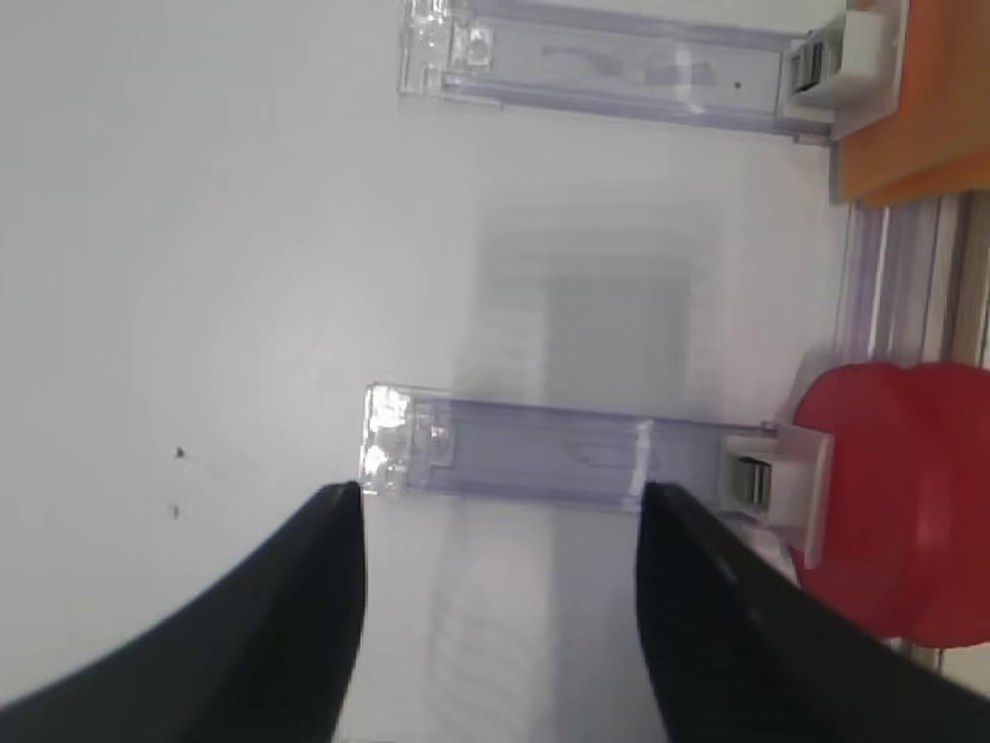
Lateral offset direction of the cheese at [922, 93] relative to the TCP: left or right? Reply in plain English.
To bring the tool in line with the cheese at [922, 93], nudge it right.
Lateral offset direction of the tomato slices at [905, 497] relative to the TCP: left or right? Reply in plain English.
To bring the tool in line with the tomato slices at [905, 497], nudge it right.
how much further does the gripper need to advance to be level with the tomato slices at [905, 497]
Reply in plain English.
In the pointing direction, the distance still to close between the jaws and the tomato slices at [905, 497] is 6.5 cm.
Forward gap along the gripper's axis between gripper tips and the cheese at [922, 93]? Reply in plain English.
The fingertips would draw even with the cheese at [922, 93] after a forward move of 12.5 cm.
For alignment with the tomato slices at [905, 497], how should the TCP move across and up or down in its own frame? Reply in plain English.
To line the gripper up with the tomato slices at [905, 497] in its own frame, it should move 10.5 cm right and 4.0 cm down.
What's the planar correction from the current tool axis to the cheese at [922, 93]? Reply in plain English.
The in-plane displacement from the gripper axis to the cheese at [922, 93] amounts to 12.2 cm right and 5.5 cm up.
